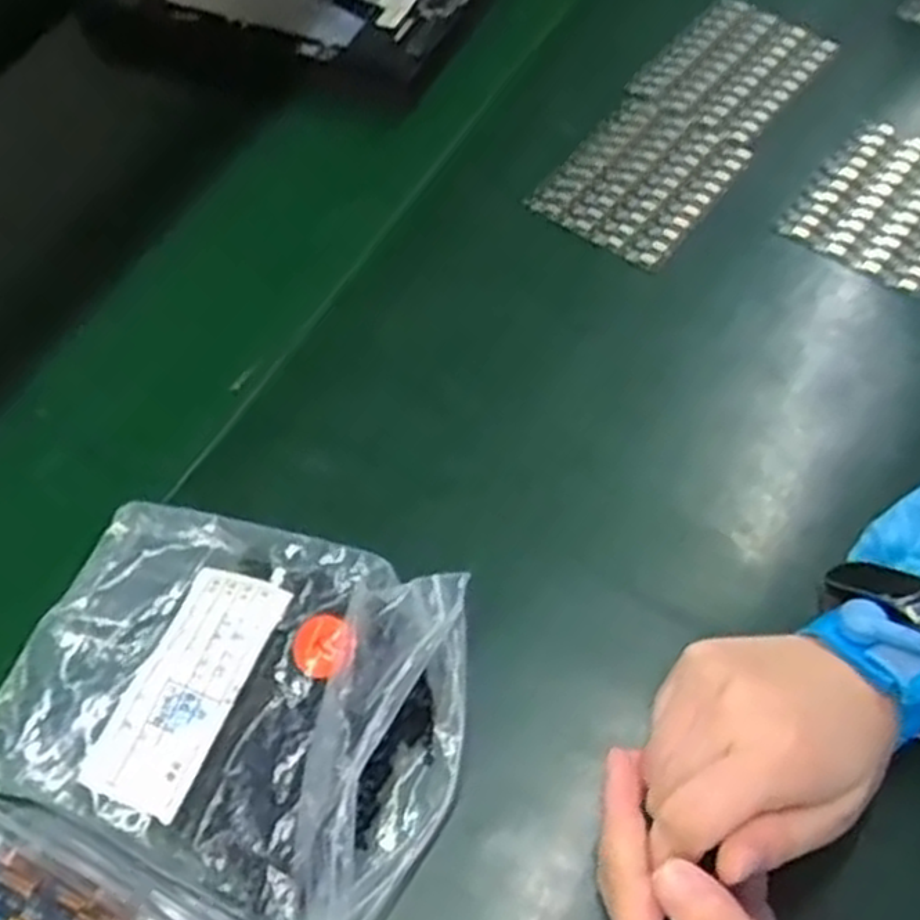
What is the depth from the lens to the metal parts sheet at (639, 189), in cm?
52.2
